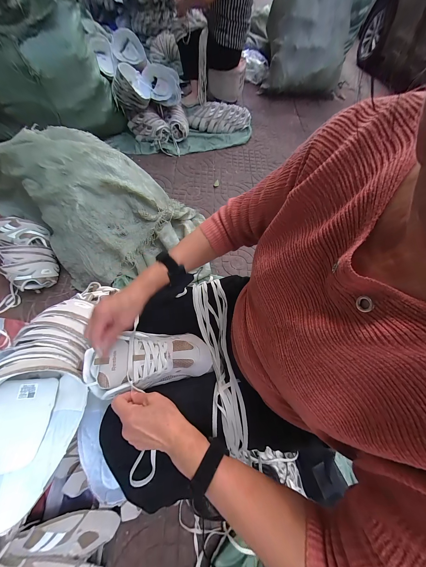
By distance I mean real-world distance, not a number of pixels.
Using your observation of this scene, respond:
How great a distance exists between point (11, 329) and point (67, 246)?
1.173 ft

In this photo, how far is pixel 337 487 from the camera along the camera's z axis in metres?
0.541

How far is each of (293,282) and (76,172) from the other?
0.764 metres

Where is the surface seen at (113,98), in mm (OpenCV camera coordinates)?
(-554, -1032, 1133)

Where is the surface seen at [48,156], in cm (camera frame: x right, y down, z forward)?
(-55.9, -43.2, 68.9)

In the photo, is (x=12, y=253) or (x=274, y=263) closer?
(x=274, y=263)

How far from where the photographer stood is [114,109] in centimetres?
117.4

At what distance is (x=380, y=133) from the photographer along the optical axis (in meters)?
0.178

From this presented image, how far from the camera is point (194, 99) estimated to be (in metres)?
1.552

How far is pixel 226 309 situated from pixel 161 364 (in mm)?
179

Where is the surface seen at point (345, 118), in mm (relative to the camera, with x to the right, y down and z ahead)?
(130, -162, 199)

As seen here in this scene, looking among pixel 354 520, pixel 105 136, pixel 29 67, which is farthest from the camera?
pixel 105 136

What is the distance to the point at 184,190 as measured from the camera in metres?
1.204

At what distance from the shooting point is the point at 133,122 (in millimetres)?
1263

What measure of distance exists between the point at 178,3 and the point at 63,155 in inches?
43.42

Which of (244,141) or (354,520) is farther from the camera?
(244,141)

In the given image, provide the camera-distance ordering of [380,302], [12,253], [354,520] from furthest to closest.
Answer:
[12,253]
[354,520]
[380,302]

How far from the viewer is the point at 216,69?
134.1cm

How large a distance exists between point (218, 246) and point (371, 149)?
0.860 ft

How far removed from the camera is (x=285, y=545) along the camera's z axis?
0.206 metres

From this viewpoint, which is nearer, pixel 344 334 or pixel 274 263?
pixel 344 334

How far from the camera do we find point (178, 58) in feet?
5.025

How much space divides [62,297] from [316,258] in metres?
0.925
